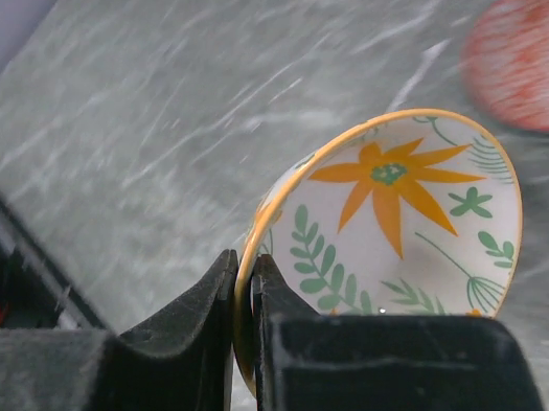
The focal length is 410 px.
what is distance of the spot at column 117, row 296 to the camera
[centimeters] Approximately 43.1 cm.
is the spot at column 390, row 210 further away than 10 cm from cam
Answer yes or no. yes
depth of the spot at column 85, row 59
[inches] Maybe 21.3 in.
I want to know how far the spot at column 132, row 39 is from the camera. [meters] Roughly 0.524 m from the viewpoint.
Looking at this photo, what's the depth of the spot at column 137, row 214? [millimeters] I'd estimate 450 mm.
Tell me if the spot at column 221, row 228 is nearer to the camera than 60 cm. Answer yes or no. yes
